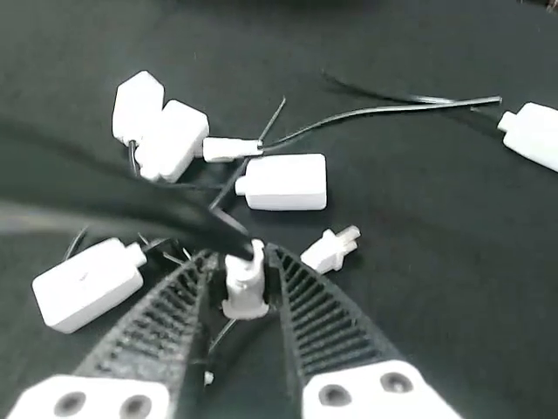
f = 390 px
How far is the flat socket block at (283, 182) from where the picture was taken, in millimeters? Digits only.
231
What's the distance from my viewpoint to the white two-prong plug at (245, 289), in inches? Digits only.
4.7
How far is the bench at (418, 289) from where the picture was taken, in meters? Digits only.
0.213
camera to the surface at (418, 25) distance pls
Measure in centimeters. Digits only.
33.0
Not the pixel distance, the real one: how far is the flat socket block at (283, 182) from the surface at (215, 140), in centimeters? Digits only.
5.7
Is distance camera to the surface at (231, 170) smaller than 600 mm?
yes
